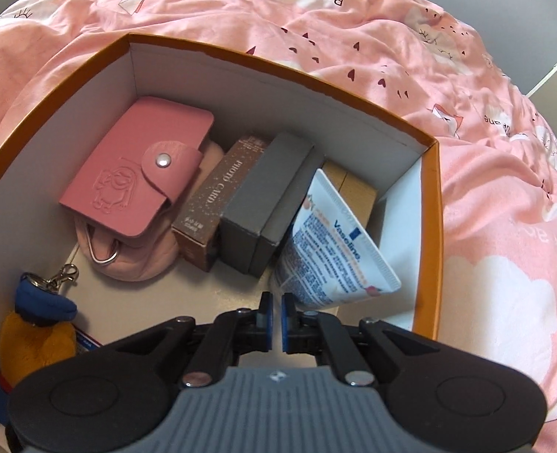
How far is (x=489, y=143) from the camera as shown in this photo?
33.6cm

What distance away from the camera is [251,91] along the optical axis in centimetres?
15.2

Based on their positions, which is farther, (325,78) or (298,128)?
(325,78)

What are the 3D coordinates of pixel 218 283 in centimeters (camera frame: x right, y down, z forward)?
(-4.2, 4.0, 18.9)

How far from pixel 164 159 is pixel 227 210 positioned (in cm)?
5.5

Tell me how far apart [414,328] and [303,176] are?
0.099m

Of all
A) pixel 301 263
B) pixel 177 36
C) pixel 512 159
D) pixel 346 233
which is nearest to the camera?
pixel 346 233

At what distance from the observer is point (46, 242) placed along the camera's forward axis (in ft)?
0.443

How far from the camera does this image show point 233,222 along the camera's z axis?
0.134 metres

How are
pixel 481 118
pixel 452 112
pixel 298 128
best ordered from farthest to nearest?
pixel 481 118 → pixel 452 112 → pixel 298 128

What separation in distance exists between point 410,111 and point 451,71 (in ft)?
1.074

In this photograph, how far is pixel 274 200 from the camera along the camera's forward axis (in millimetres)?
143

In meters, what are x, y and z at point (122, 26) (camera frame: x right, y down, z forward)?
(-0.188, -0.242, 0.227)

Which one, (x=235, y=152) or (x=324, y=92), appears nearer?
(x=324, y=92)

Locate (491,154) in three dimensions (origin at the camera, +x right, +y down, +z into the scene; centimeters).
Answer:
(23.4, -8.1, 23.2)

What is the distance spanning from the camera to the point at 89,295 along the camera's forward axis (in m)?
0.162

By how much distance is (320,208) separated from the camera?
10.4 centimetres

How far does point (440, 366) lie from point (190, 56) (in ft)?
0.612

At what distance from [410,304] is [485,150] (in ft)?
0.814

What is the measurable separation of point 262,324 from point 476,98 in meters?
0.585

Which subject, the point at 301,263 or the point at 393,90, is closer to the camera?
the point at 301,263

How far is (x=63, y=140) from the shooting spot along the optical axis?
0.398 ft

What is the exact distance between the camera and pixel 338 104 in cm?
14.3
